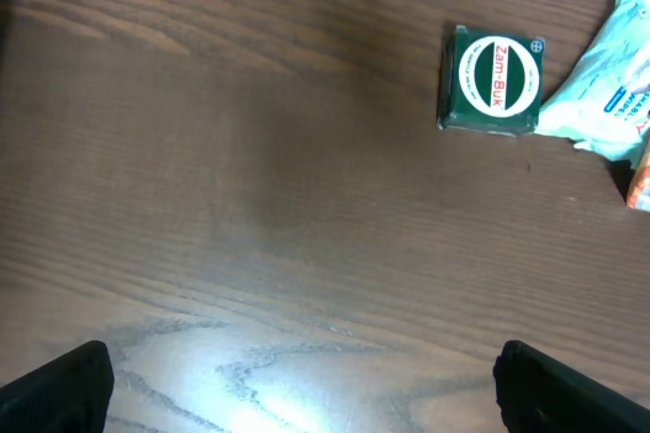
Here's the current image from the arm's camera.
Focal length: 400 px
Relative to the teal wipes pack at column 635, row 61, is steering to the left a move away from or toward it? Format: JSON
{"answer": "away from"}
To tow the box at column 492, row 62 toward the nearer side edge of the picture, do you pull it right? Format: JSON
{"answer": "yes"}
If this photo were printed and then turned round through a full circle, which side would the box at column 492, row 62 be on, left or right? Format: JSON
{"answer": "right"}
